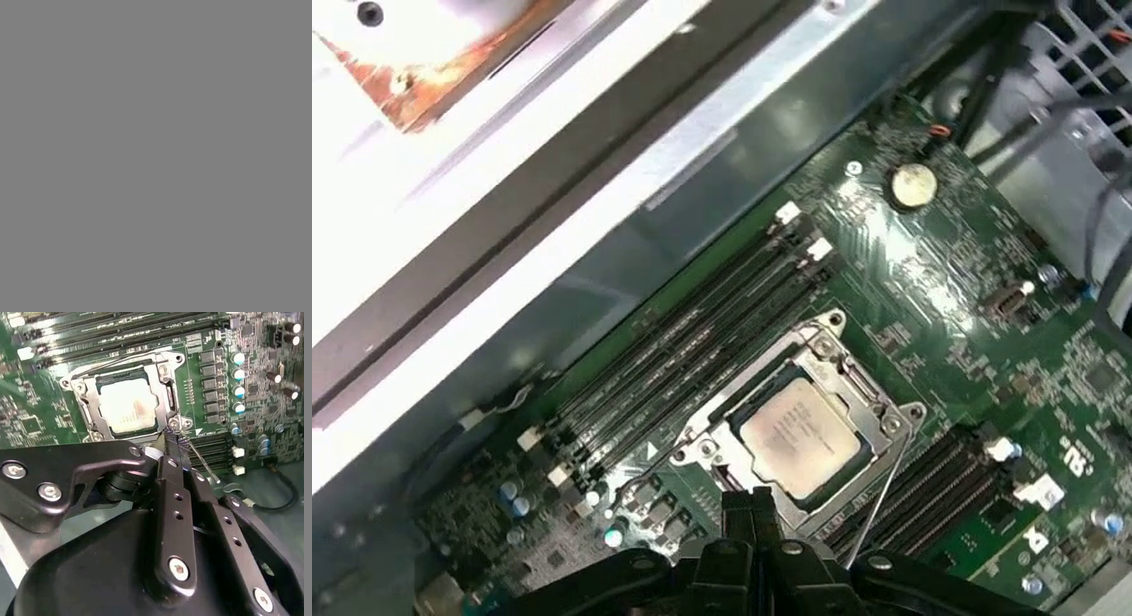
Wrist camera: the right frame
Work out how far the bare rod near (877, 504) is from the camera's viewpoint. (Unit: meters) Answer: Around 0.227 m.
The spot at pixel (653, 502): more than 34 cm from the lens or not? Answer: no
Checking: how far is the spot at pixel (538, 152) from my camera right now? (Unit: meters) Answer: Its depth is about 0.084 m.
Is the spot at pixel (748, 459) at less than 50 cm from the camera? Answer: yes
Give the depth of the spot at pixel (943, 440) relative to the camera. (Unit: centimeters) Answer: The camera is 22.7 cm from the spot at pixel (943, 440).
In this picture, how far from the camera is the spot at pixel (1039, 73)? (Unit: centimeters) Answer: Roughly 24.7 cm.
